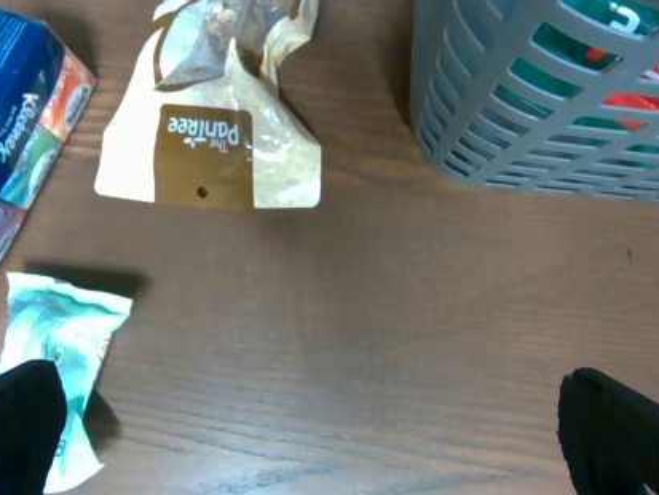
- side offset from the gripper to the beige snack packet at 209,146 (centimetres): 6.5 to the left
- tool tip to the teal packet at 64,321 (centimetres): 24.5
- remaining end effector advance to the beige snack packet at 209,146 (centimetres): 24.6
